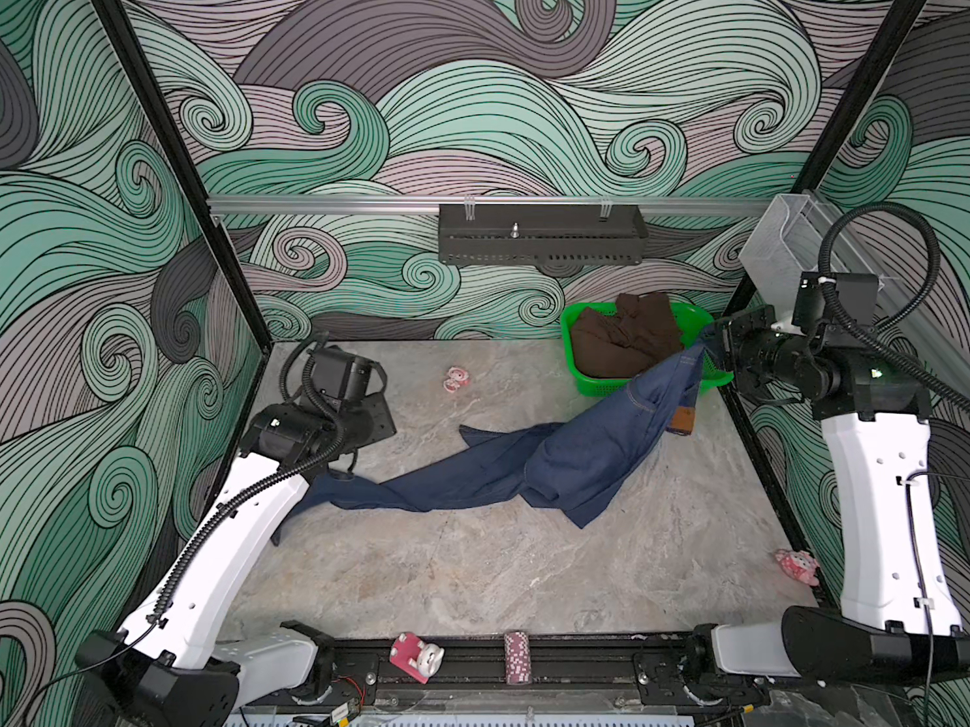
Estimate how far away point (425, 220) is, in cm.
103.3
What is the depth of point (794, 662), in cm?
46.2
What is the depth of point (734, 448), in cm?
104.6
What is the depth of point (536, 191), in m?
0.985
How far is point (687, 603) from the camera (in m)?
0.830
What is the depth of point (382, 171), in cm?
95.3
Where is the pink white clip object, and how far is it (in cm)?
(422, 659), 70.3 cm
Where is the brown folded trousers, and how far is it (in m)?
(596, 329), 1.159 m
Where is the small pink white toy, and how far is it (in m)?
(455, 376), 1.133 m
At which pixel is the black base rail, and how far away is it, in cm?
(646, 667), 74.2 cm
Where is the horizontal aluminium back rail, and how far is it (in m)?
(632, 203), 0.979 m
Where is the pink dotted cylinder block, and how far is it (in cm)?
(517, 653), 74.3 cm
